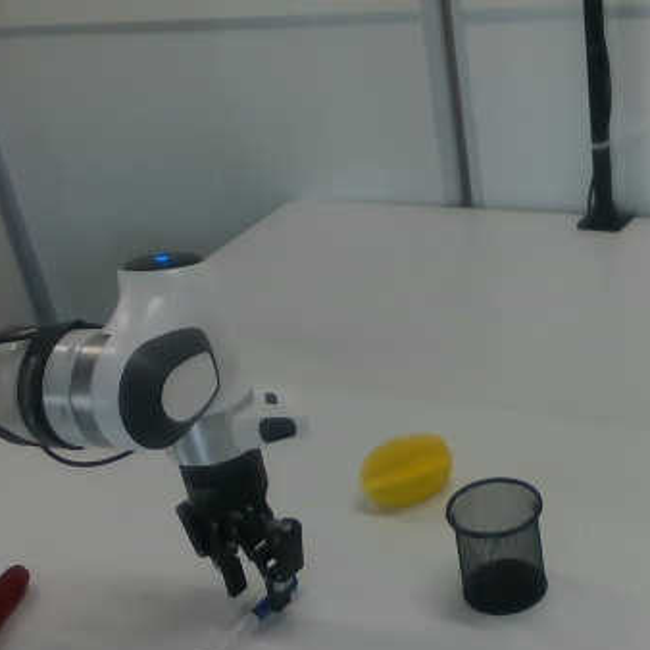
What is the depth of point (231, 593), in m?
1.153
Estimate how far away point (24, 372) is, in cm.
92.1
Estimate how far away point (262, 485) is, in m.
1.068
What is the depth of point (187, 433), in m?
1.004
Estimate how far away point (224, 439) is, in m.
1.013
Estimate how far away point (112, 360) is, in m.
0.892
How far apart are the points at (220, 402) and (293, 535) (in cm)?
14.7
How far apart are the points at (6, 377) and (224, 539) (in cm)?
27.2
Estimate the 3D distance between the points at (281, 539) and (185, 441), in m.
0.125
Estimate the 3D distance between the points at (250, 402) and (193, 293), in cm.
11.8
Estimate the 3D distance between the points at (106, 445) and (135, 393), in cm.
6.3
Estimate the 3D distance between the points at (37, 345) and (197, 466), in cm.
18.3
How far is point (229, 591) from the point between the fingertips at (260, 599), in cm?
3.2
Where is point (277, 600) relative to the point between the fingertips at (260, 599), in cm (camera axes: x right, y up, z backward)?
2.1, 0.2, 3.1
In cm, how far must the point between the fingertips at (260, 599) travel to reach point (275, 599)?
3.9
